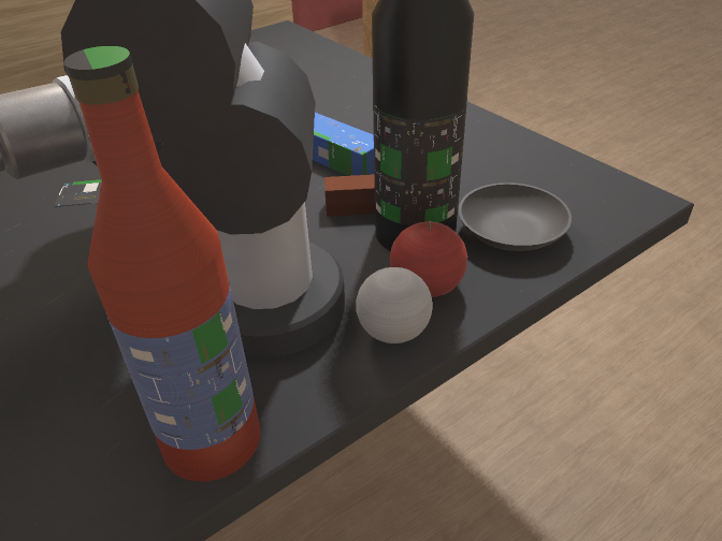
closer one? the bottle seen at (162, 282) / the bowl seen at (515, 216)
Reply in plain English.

Of the bottle seen at (162, 282) and the bowl seen at (515, 216), nearest the camera position is the bottle.

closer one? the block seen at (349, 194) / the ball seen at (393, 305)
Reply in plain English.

Of the block seen at (349, 194) and the ball seen at (393, 305), nearest the camera position is the ball.

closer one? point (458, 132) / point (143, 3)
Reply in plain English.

Of point (458, 132) and point (143, 3), nearest the camera position is point (143, 3).

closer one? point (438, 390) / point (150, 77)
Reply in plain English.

Of point (438, 390) and point (150, 77), nearest the camera position is point (150, 77).

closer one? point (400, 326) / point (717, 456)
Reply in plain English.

Of point (400, 326) and point (717, 456), nearest the camera position is point (400, 326).

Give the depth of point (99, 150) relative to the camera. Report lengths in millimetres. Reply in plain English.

The distance between the lens and point (99, 150) is 313 mm.

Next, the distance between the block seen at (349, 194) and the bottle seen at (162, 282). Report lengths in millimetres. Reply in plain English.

The 3D distance between the block seen at (349, 194) and the bottle seen at (162, 282) comes to 383 mm.

